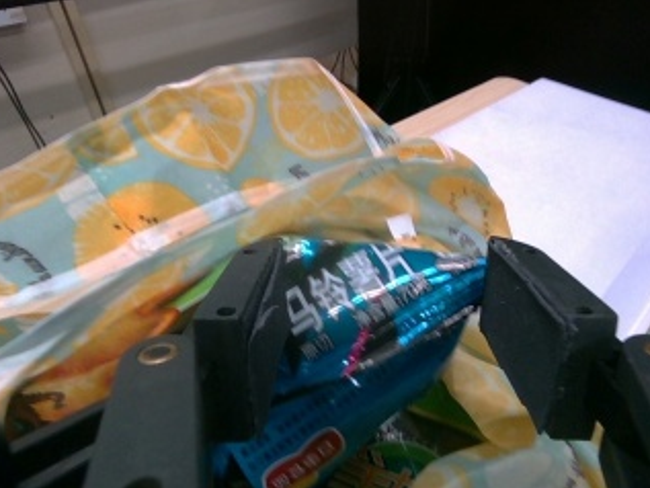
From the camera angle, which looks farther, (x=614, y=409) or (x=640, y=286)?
(x=640, y=286)

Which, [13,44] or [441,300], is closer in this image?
[441,300]

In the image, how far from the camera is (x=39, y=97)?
1.15 meters

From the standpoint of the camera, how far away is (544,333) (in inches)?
2.92

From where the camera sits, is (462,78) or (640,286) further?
(462,78)

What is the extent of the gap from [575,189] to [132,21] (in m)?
1.25

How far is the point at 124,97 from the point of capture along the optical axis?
131.9 cm

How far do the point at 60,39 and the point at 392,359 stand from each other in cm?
134.6

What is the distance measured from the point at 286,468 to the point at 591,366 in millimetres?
59

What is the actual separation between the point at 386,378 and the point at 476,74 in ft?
4.81

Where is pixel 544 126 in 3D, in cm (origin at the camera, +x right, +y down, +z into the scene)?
(26.2, -14.1, 51.7)

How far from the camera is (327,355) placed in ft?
0.29

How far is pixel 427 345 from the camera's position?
9.7 centimetres

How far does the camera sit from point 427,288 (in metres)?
0.10

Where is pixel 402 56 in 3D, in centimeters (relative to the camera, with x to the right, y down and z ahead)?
(25.5, -61.1, 143.5)

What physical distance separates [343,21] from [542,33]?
2.912 feet

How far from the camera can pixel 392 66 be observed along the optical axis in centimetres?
145.9

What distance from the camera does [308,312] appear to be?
0.09 metres

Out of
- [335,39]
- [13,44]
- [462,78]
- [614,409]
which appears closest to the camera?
[614,409]

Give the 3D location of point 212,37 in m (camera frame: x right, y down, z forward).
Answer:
(-0.357, -0.655, 1.423)

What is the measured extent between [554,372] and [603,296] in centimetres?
30.9

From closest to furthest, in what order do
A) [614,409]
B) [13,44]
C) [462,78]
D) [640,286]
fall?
[614,409], [640,286], [13,44], [462,78]

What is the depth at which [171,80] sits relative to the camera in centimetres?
139.7
